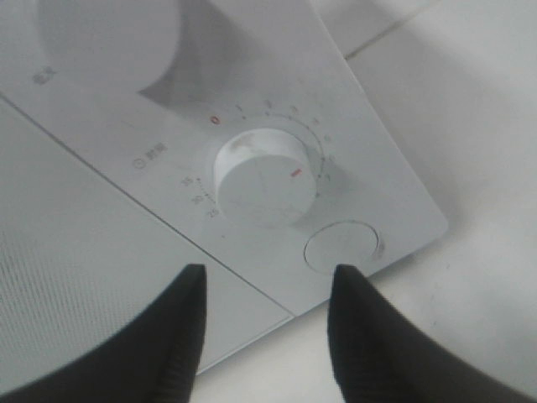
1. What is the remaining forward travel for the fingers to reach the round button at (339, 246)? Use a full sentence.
Moving straight along its axis, the tool tip reaches the level of the round button at (339, 246) after 7.5 cm.
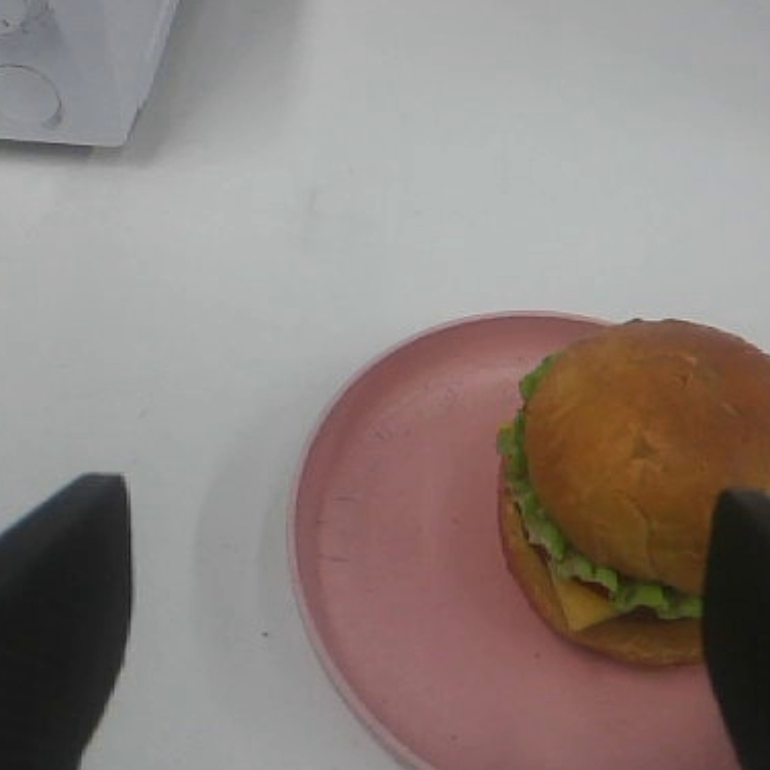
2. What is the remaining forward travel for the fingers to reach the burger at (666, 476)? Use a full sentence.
Moving straight along its axis, the tool tip reaches the level of the burger at (666, 476) after 15.6 cm.
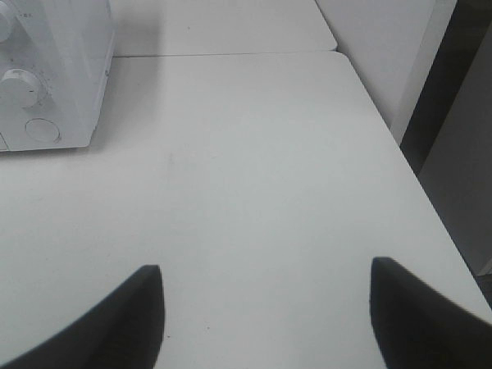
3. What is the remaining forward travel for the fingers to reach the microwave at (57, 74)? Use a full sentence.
Moving straight along its axis, the tool tip reaches the level of the microwave at (57, 74) after 35.3 cm.
